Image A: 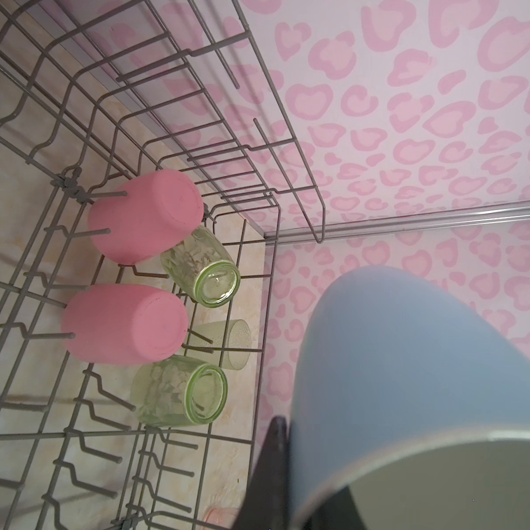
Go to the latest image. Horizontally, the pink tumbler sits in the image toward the left.
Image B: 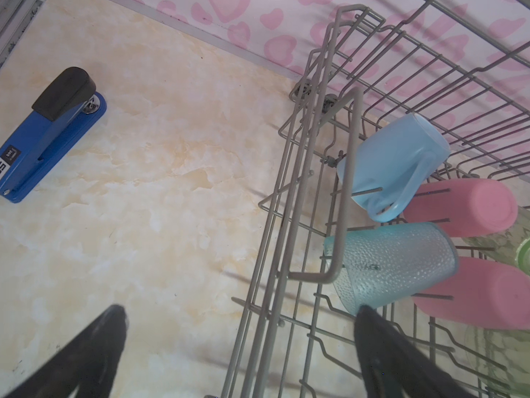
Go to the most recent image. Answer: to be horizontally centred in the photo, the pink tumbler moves left.
